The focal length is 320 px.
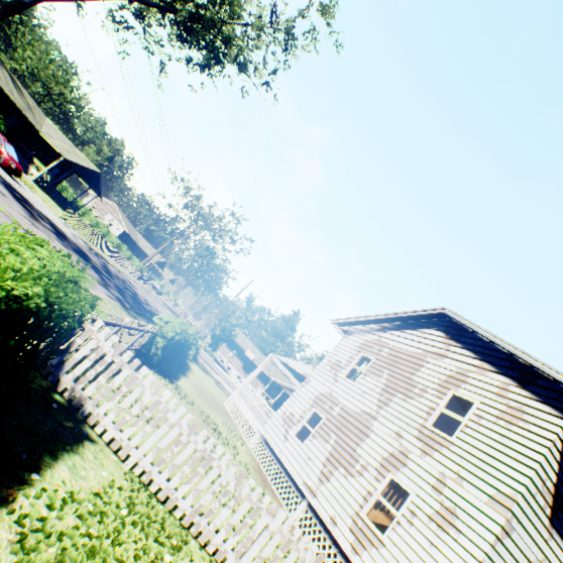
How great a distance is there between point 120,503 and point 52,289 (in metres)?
3.23

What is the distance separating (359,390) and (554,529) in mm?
6834

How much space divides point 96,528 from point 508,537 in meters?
9.41

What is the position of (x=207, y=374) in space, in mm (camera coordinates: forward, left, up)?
(25900, 5991, -7543)

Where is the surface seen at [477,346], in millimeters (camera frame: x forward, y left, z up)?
(12165, -7252, -2423)

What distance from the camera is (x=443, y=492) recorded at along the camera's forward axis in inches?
363

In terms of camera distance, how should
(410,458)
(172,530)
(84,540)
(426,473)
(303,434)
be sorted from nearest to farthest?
(84,540)
(172,530)
(426,473)
(410,458)
(303,434)

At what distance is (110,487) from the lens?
461 cm

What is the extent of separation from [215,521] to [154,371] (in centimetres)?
758

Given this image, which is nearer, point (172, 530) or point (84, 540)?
point (84, 540)

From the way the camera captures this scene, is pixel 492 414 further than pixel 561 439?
Yes

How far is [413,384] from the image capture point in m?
12.7

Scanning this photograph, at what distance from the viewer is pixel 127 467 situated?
5.34m

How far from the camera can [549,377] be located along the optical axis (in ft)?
32.2

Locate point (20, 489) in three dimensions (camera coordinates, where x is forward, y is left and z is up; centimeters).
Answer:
(336, 276, -220)

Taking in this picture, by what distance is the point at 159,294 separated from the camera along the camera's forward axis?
69.4 metres

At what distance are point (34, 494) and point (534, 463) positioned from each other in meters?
10.7

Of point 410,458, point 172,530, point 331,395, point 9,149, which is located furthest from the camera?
point 9,149

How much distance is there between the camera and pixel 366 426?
41.1 feet

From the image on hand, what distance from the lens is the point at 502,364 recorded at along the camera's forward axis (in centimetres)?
1102

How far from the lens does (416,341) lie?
14.3 m

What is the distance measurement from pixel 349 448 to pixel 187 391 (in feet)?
23.5
